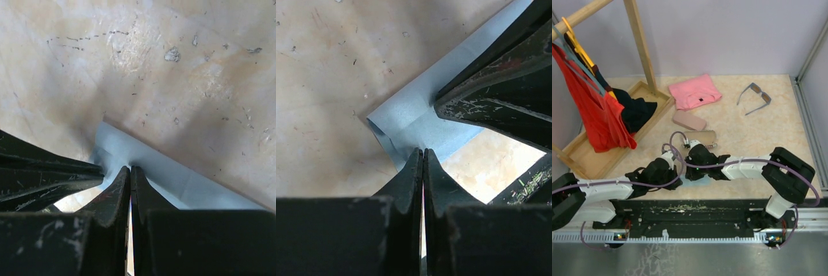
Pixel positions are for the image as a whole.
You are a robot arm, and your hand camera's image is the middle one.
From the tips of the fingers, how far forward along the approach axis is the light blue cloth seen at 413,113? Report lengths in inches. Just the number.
0.6

